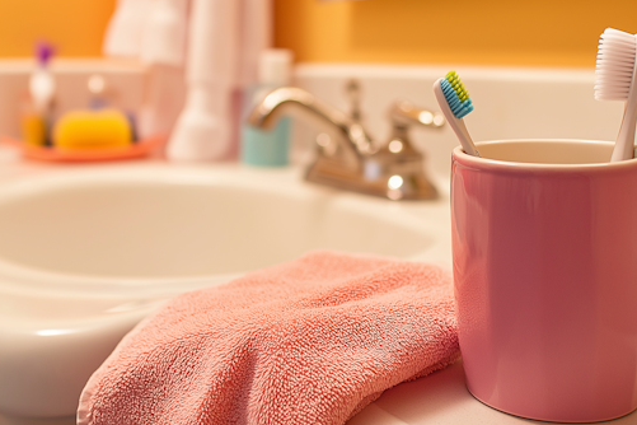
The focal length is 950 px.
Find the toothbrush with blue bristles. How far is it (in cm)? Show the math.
Location: (455, 108)
Endpoints: (445, 76), (471, 154)
Span in the image = √((471 - 445)² + (154 - 76)²) = 82 px
True span ≈ 3.6 cm
Distance = focal length × true span / span in the image = 950 × 3.6 / 82 = 41.7 cm
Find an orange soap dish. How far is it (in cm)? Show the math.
Location: (85, 153)
Endpoints: (1, 143), (164, 141)
Span in the image = √((164 - 1)² + (143 - 141)²) = 163 px
True span ≈ 14.9 cm
Distance = focal length × true span / span in the image = 950 × 14.9 / 163 = 86.8 cm
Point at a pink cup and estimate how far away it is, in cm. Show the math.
Location: (553, 275)
Endpoints: (546, 140), (563, 420)
Span in the image = √((563 - 546)² + (420 - 140)²) = 281 px
True span ≈ 11.6 cm
Distance = focal length × true span / span in the image = 950 × 11.6 / 281 = 39.2 cm
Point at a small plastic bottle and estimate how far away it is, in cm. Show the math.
Location: (280, 134)
Endpoints: (261, 166), (275, 48)
Span in the image = √((275 - 261)² + (166 - 48)²) = 119 px
True span ≈ 10.5 cm
Distance = focal length × true span / span in the image = 950 × 10.5 / 119 = 83.8 cm
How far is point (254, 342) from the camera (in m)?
0.422
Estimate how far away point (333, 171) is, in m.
0.750
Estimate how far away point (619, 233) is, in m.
0.392
